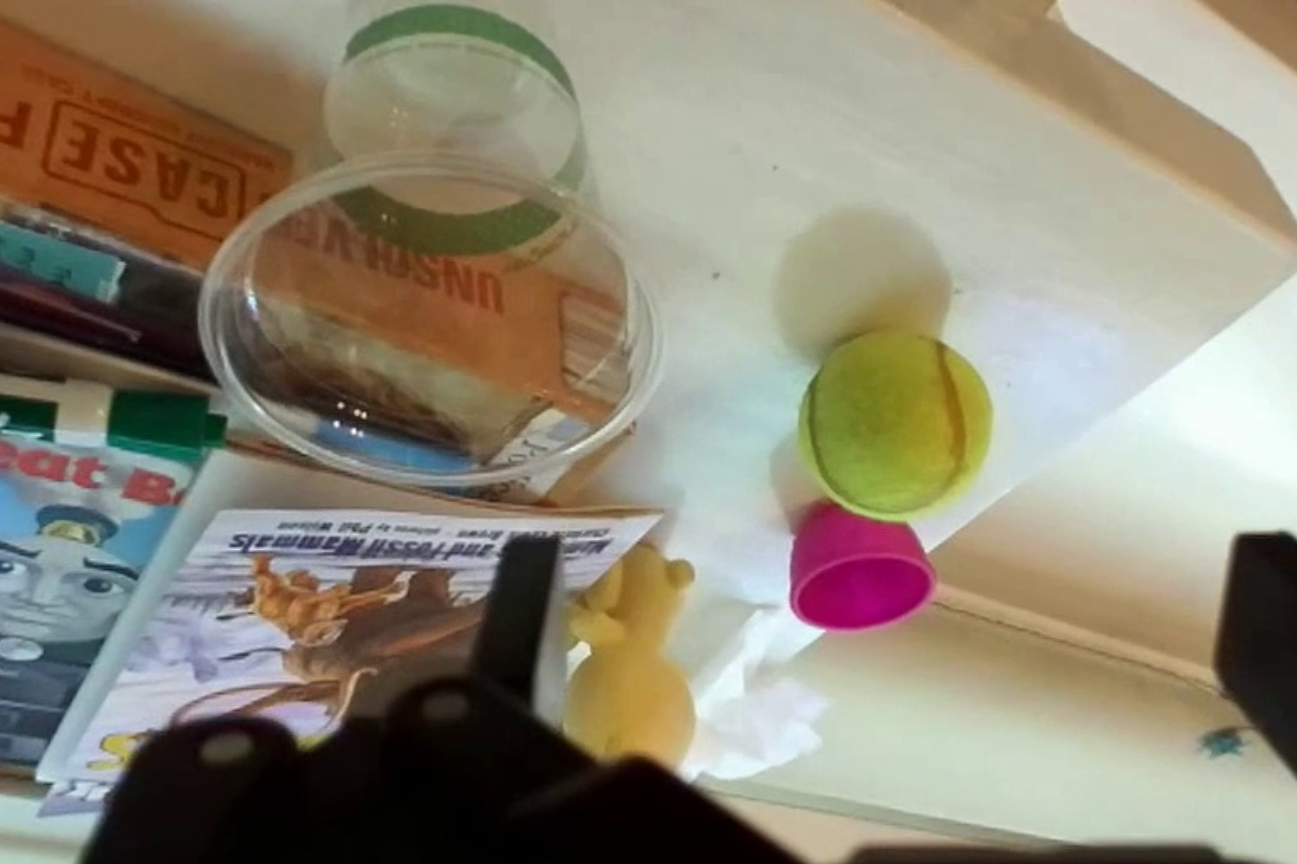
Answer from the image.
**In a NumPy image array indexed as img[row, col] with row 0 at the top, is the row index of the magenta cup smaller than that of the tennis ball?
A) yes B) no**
B

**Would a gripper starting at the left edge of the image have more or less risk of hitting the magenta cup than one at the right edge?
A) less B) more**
A

